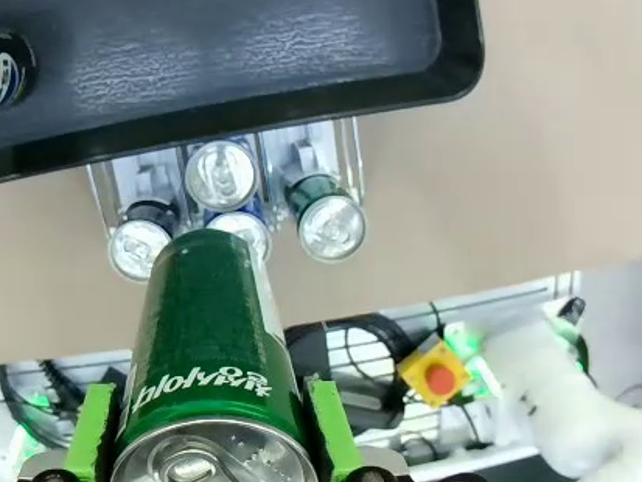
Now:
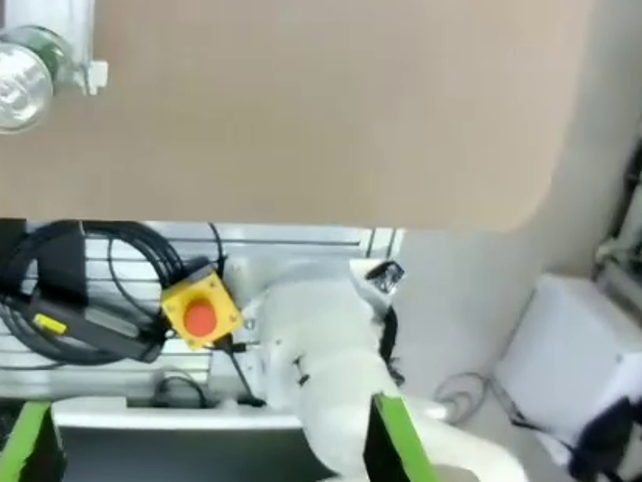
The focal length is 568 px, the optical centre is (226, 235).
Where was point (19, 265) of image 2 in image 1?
hidden
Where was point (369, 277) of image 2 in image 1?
[560, 314]
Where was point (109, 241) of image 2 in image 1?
[345, 331]
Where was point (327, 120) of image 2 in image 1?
[523, 196]
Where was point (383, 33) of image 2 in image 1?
[550, 117]
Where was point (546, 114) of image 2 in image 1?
out of view
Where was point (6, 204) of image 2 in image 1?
[285, 316]
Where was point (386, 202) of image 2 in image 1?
[575, 250]
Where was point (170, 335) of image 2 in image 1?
[406, 401]
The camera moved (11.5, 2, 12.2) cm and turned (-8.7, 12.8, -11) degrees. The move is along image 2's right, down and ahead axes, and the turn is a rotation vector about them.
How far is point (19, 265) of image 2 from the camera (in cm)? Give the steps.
Match in image 1: hidden, so can't triangulate
Depth ≈ 65.0 cm
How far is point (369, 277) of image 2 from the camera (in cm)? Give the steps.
Match in image 1: (560, 314)
Lens distortion: too large to triangulate
Depth ≈ 73.2 cm
